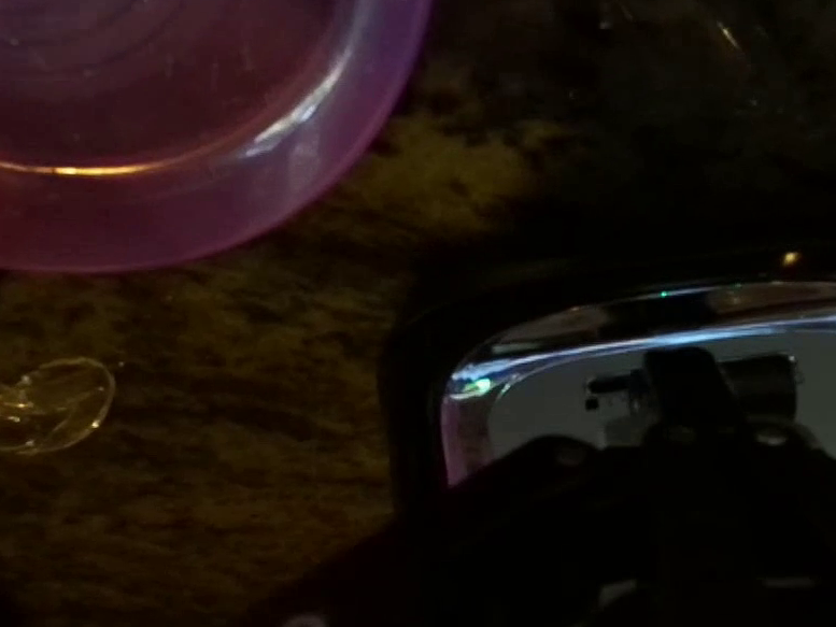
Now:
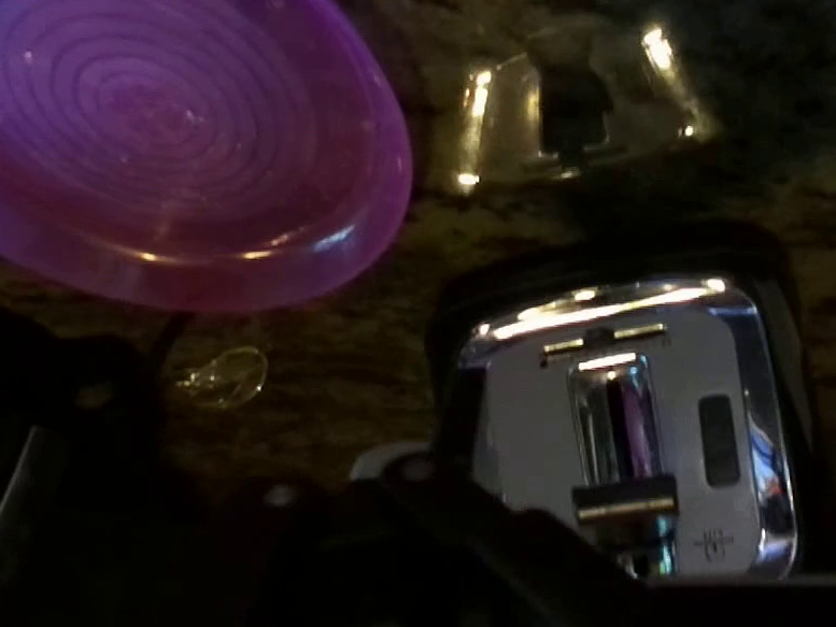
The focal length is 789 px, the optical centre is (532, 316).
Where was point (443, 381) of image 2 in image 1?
[418, 425]
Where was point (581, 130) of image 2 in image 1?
[696, 12]
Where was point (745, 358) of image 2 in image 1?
out of view
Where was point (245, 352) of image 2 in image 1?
[80, 365]
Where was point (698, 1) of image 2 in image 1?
out of view
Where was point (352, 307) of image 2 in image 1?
[265, 302]
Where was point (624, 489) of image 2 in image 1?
out of view
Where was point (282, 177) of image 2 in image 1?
[171, 13]
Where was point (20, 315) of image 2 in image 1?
out of view
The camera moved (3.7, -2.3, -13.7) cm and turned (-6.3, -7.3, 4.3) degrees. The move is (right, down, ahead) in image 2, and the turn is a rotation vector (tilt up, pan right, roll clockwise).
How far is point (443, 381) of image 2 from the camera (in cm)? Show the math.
Match in image 1: (418, 425)
Lens distortion: small
Without the rotation = (418, 425) rotated by (6.3, 7.3, -4.3) degrees = (525, 341)
Parallax in x = 525 − 443 = 82 px
Pixels from centre = 525 − 532 = -7 px
Depth = (focal length × move right − pixels from centre × move ahead) ÷ parallax = (789 × 3.7 − (-7) × (-13.7)) ÷ 82 = (2919.3 − 95.9) ÷ 82 = 2823.4 ÷ 82 = 34.4 cm
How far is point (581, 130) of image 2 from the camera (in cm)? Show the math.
Match in image 1: (696, 12)
Lens distortion: small
Without the rotation = (696, 12) rotated by (6.3, 7.3, -4.3) degrees = (787, -122)
Parallax in y = -122 − 130 = -252 px
Pixels from centre = -122 − 316 = -438 px
Depth = (focal length × move down − pixels from centre × move ahead) ÷ parallax = (789 × (-2.3) − (-438) × (-13.7)) ÷ (-252) = (-1814.7 − 6000.6) ÷ (-252) = -7815.3 ÷ (-252) = 31.0 cm
